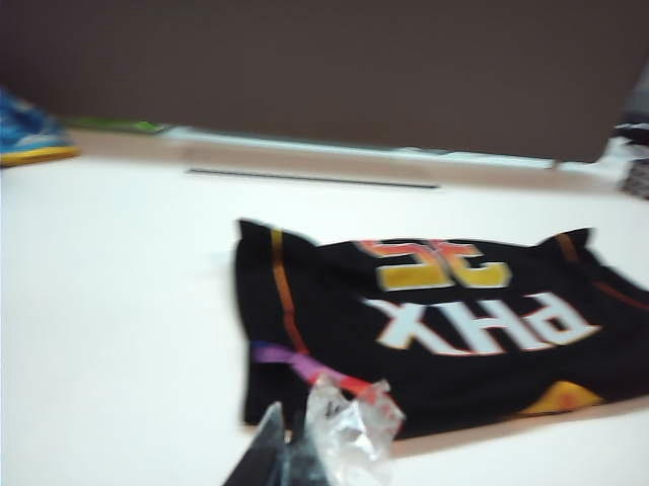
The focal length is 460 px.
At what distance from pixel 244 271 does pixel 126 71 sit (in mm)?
404

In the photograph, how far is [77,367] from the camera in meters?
0.30

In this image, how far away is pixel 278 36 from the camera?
653mm

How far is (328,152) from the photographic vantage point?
773 mm

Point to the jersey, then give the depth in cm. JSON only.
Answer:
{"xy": [437, 315], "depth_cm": 41.1}

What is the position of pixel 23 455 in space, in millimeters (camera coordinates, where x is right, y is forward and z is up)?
(-166, 247, -114)

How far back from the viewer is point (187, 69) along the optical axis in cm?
65.2

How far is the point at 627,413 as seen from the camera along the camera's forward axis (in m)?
0.35

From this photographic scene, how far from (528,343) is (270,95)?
1.663 ft

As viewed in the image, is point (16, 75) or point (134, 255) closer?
point (134, 255)

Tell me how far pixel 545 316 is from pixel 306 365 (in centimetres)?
24.8

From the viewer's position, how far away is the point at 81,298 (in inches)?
14.29

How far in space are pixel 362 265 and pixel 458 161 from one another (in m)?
0.49

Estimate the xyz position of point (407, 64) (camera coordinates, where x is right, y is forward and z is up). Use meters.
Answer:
(0.115, 0.715, 0.279)

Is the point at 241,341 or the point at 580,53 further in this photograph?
the point at 580,53

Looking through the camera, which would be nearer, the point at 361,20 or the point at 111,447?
the point at 111,447

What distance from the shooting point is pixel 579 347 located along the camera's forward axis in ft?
1.31

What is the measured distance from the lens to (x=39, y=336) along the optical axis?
32.2cm
